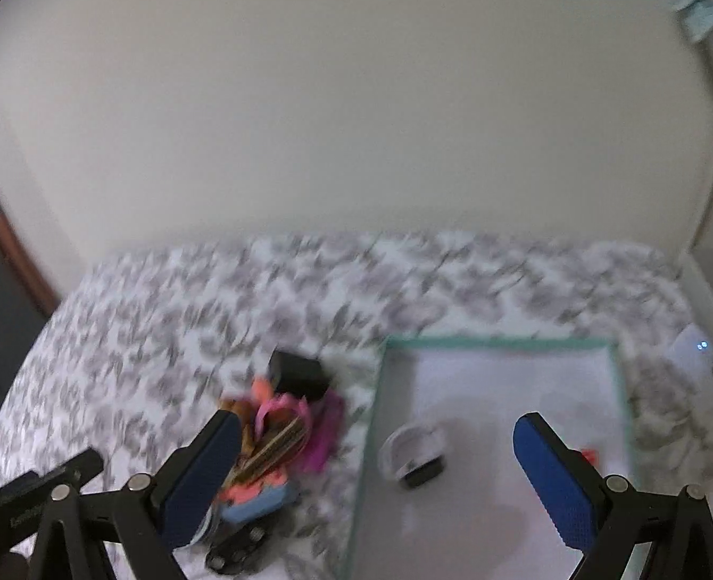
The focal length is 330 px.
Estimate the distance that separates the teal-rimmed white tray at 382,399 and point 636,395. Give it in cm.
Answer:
around 26.8 cm
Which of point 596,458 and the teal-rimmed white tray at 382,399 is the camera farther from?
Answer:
the teal-rimmed white tray at 382,399
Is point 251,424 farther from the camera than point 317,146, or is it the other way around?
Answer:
point 317,146
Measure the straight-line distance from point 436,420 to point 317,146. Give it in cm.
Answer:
around 39.6 cm
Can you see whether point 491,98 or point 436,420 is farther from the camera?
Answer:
point 491,98
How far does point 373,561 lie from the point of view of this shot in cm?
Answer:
around 18.8 cm
